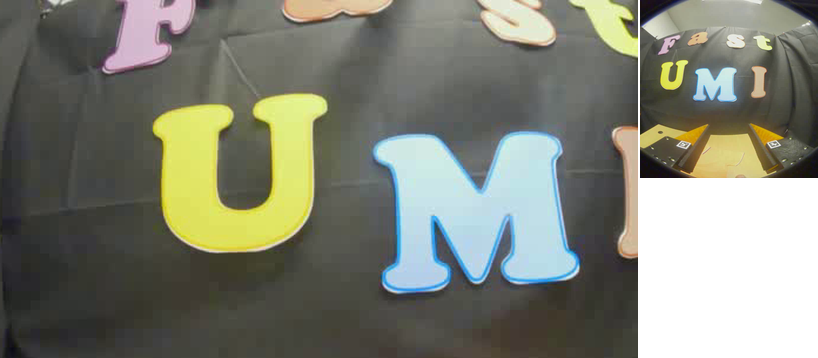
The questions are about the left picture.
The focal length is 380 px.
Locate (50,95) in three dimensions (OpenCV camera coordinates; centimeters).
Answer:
(-89.3, -37.5, 101.1)

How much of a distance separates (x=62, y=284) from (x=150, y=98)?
59.8 centimetres

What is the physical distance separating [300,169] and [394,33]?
546mm

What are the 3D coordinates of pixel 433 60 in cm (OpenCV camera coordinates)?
(30.2, -37.5, 94.0)

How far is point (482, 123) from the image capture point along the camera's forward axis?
85.4 centimetres

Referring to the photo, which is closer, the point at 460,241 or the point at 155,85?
the point at 460,241

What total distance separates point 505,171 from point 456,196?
0.138 meters

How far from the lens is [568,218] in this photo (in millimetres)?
691

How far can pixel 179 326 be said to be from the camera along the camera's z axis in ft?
2.209

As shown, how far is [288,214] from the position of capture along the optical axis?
76.6 centimetres

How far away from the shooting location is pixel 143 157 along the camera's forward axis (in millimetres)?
856

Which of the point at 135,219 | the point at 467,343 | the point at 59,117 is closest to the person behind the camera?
the point at 467,343

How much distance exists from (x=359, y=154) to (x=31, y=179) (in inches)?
36.22

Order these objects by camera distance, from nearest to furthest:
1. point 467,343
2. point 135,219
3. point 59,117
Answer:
1. point 467,343
2. point 135,219
3. point 59,117

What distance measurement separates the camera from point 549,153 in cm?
75.1

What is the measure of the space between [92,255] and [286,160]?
0.515m

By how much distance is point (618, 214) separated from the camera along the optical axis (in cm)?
68.8

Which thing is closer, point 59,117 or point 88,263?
point 88,263

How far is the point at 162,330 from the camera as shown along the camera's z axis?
2.205 feet

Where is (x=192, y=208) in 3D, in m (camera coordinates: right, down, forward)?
(-0.277, 0.065, 0.787)

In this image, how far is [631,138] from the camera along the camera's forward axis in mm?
728

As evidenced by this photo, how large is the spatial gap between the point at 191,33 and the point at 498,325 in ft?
4.060

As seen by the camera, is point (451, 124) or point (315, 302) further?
point (451, 124)
